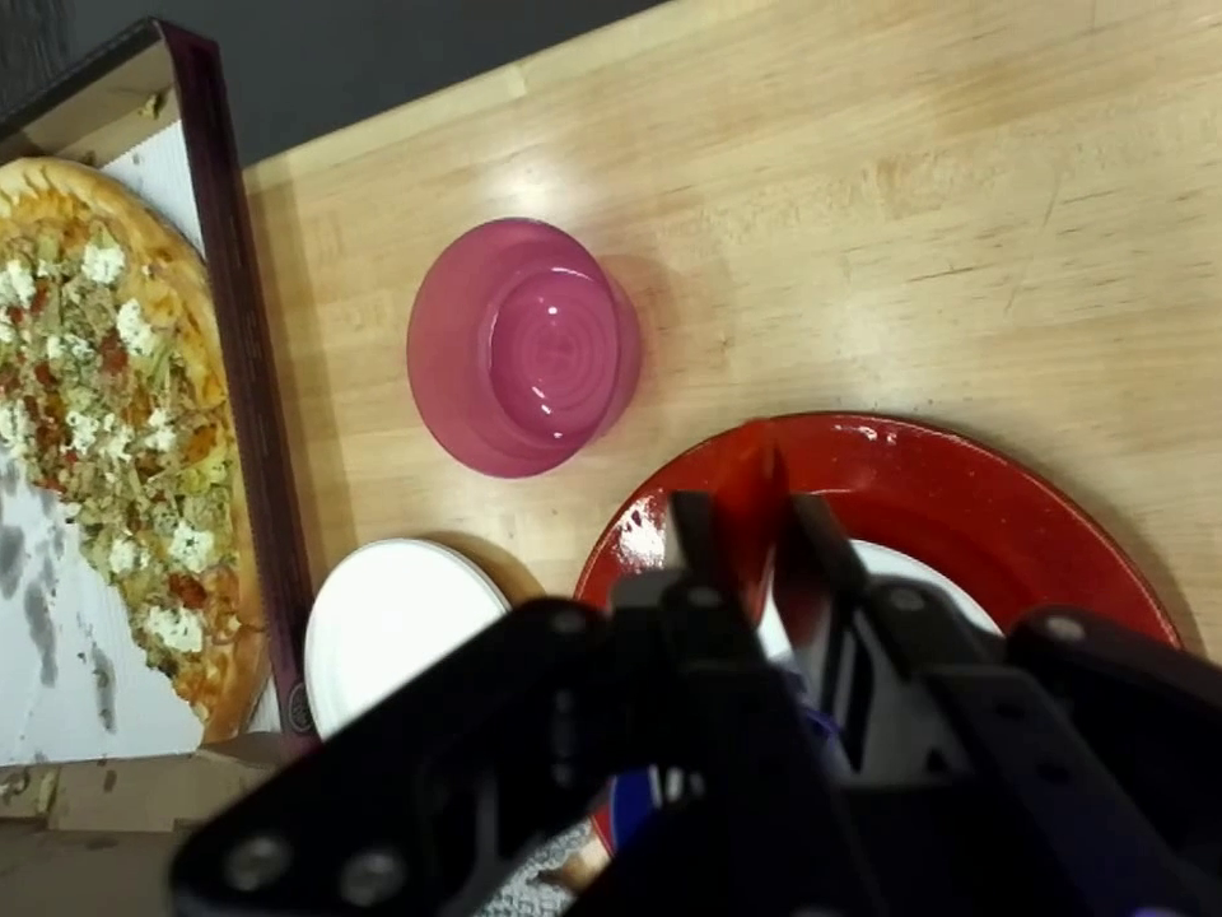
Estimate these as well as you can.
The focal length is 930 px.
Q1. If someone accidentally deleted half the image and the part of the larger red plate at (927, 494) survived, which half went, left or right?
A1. left

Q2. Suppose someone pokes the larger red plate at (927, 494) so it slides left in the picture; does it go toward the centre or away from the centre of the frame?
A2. toward the centre

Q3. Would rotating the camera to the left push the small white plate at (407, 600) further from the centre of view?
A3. no

